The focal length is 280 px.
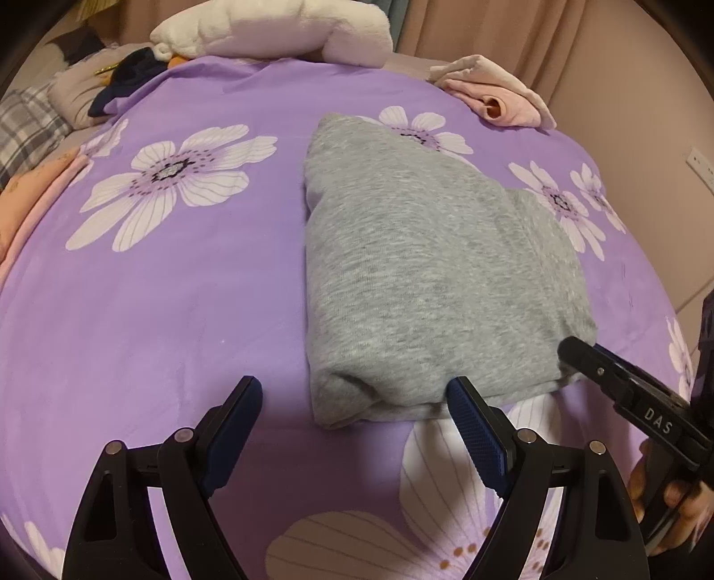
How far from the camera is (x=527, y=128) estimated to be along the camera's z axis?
49.9 cm

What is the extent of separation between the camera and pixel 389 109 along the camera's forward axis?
456 mm

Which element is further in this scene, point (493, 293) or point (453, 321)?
point (493, 293)

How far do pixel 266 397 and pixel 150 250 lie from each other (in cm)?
14.6

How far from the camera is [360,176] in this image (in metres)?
0.148

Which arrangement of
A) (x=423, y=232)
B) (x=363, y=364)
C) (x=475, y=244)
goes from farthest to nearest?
(x=475, y=244)
(x=423, y=232)
(x=363, y=364)

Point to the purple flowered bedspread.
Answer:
(169,285)

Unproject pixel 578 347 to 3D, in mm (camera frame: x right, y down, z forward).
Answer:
(138, 26, 128)

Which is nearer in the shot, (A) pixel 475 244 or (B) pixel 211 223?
(A) pixel 475 244

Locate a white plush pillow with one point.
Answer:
[277,31]

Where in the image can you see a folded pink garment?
(496, 98)

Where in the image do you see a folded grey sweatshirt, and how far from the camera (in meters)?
[428,277], 0.113 meters

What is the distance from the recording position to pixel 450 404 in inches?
4.10

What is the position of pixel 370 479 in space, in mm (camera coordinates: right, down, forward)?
(7, 81, 111)

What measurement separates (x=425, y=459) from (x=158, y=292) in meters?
0.187

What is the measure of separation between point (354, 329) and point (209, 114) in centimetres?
47.1

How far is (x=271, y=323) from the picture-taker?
15.0 centimetres

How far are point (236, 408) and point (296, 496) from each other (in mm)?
54

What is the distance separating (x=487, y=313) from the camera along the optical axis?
132 millimetres

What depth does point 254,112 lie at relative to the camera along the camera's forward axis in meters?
0.344

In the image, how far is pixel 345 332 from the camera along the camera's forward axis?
0.103m
